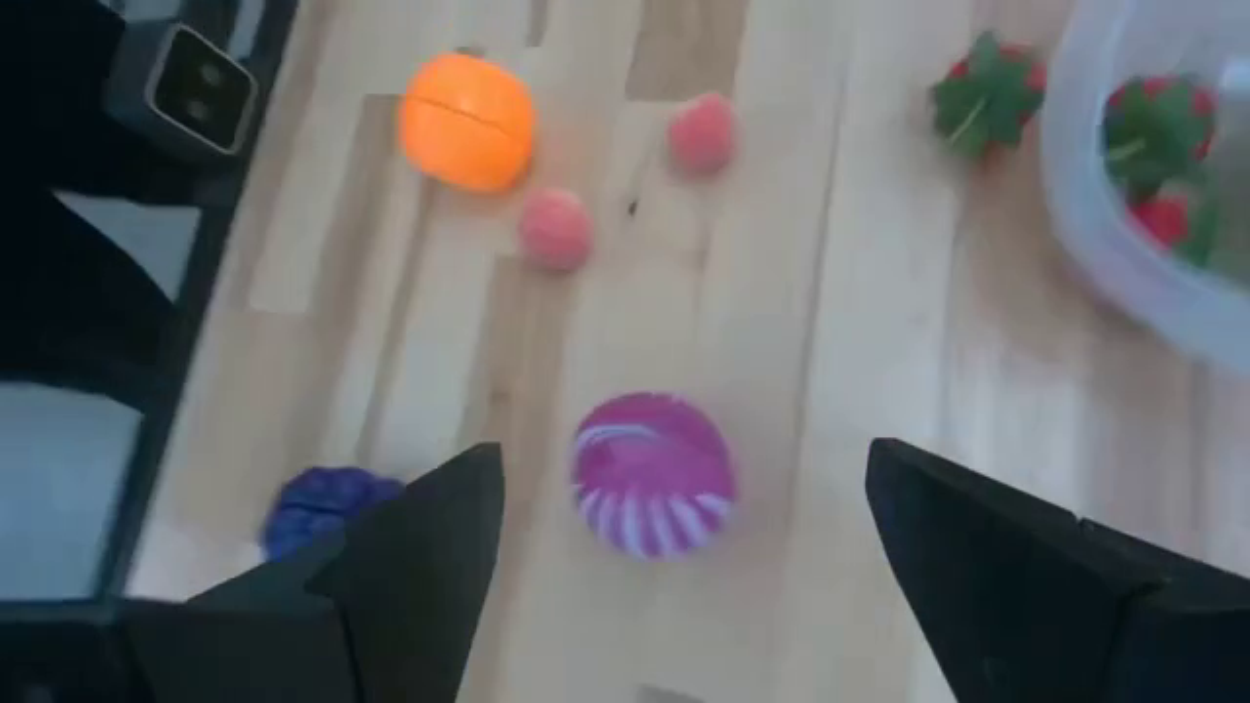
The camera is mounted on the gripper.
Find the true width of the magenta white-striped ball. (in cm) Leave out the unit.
5.0

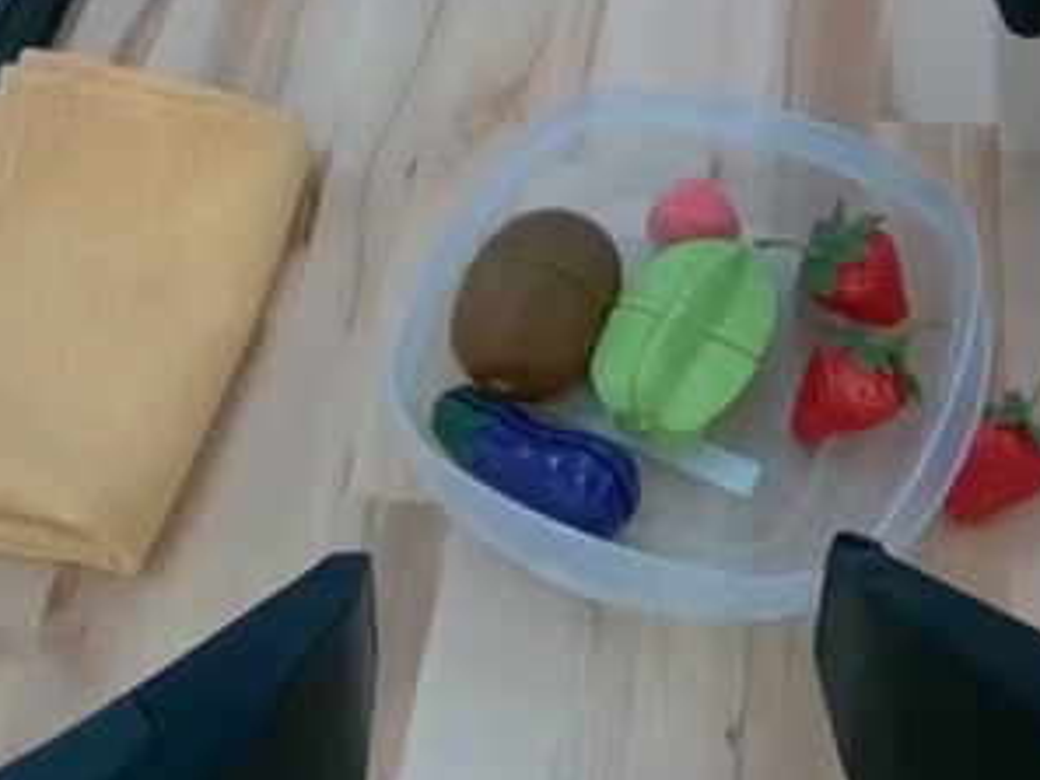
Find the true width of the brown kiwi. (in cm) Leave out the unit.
4.7

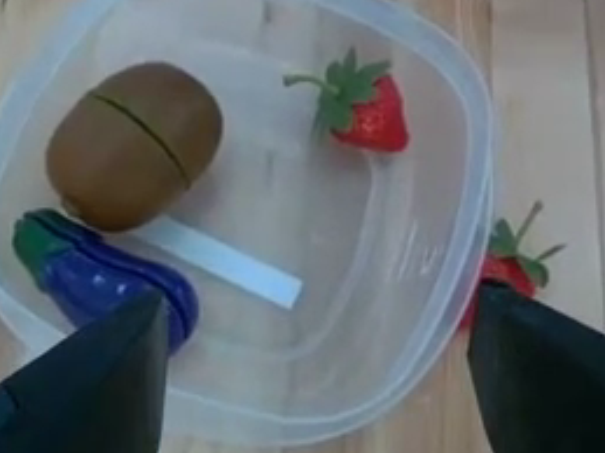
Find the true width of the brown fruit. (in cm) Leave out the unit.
6.6

